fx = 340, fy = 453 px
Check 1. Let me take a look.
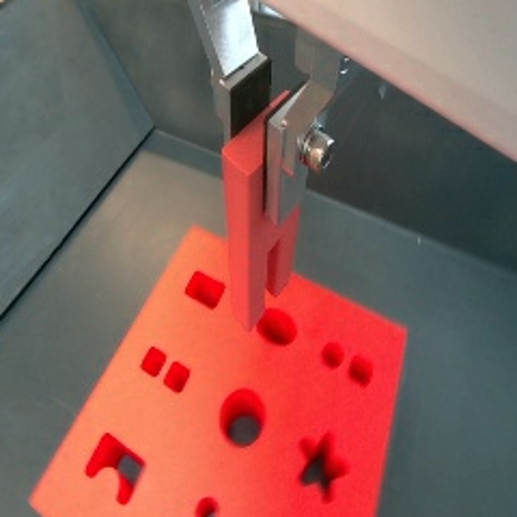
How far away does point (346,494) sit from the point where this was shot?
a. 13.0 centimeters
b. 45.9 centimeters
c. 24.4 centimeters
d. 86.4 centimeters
c. 24.4 centimeters
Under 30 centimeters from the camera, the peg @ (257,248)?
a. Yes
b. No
a. Yes
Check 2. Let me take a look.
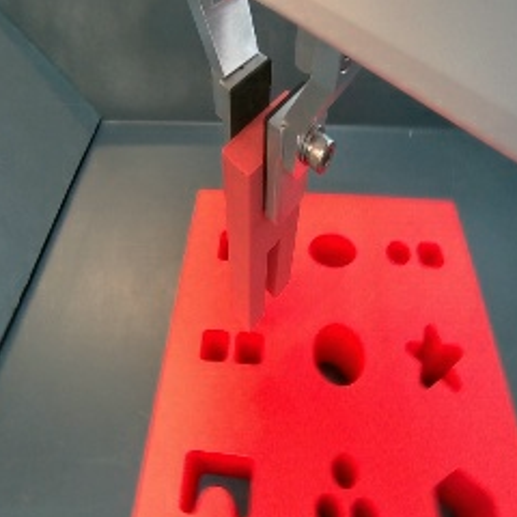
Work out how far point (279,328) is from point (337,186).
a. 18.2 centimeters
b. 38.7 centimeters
a. 18.2 centimeters
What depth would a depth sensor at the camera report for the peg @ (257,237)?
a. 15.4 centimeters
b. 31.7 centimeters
a. 15.4 centimeters
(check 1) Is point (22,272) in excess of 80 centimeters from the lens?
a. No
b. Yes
a. No
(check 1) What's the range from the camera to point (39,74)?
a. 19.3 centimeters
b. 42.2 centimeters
b. 42.2 centimeters
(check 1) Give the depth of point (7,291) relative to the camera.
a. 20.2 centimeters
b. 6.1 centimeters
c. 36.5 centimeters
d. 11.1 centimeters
c. 36.5 centimeters
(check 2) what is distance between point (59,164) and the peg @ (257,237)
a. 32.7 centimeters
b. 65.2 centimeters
a. 32.7 centimeters
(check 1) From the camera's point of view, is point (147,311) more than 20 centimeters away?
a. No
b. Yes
b. Yes
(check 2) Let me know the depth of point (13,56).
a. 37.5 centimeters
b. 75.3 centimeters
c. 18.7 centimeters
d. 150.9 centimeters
a. 37.5 centimeters
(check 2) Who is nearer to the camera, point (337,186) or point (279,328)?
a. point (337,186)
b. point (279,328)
b. point (279,328)
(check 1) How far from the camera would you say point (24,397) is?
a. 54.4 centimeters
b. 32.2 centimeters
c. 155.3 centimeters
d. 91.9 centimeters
b. 32.2 centimeters
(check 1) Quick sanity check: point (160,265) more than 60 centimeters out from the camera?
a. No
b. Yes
a. No
